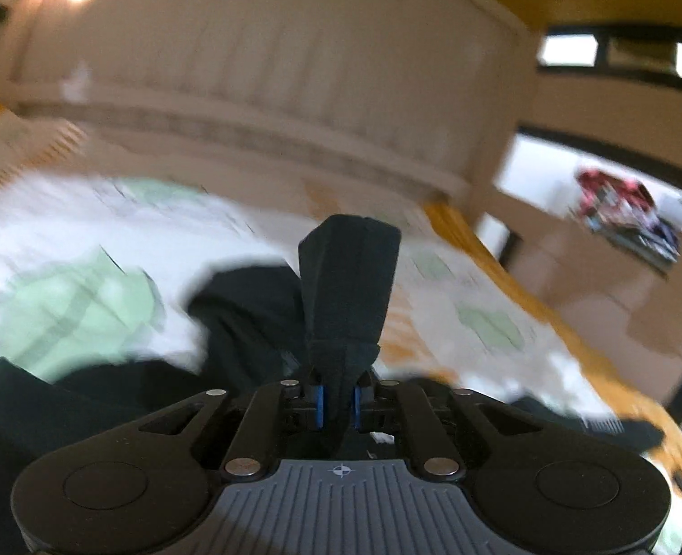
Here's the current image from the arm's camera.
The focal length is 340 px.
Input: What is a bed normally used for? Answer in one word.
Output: Sleeping
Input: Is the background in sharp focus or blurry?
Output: The background is blurry.
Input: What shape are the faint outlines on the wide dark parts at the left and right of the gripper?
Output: They are round, like circles.
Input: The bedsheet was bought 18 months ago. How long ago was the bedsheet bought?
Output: The bedsheet was bought 18 months ago.
Input: How far is the beige padded headboard at 277,78 located from point 481,111? Reply in plain English.
Output: The distance separating the beige padded headboard at 277,78 and point 481,111 is roughly 760 mm.
Input: From where this photo was taken, how far away is the beige padded headboard at 277,78? Reply in plain English.
Output: Judging by eye, the beige padded headboard at 277,78 is 917 mm from the camera.
